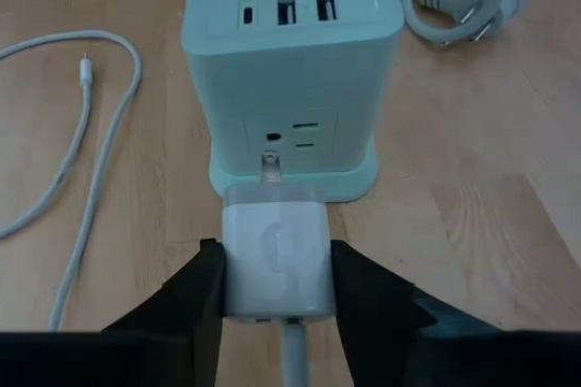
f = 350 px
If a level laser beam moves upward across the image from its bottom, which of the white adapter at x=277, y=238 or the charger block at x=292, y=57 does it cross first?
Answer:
the white adapter
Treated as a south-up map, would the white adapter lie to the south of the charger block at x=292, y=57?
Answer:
no
